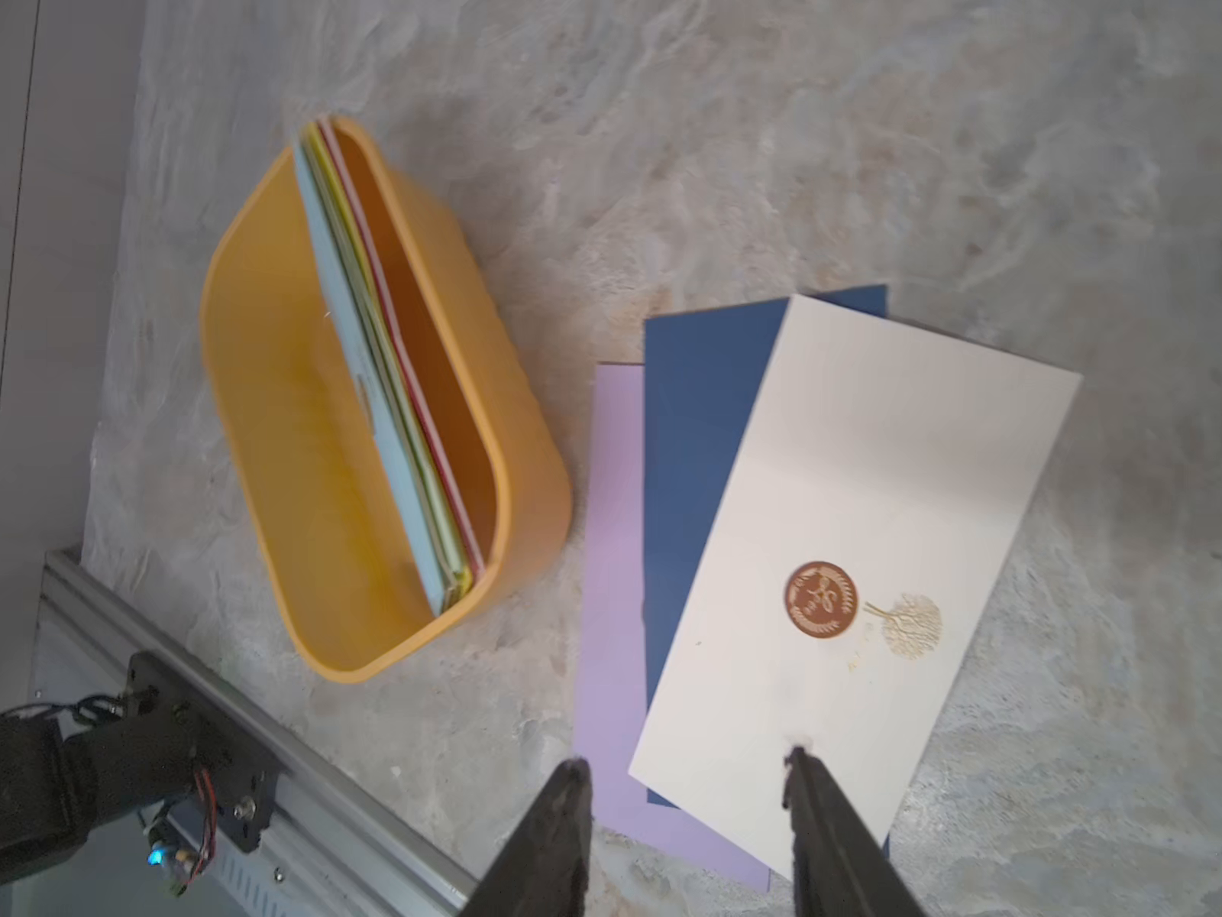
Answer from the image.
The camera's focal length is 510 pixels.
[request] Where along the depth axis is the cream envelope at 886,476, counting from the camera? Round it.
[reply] 22 centimeters.
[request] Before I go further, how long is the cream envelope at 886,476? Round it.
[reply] 23 centimeters.
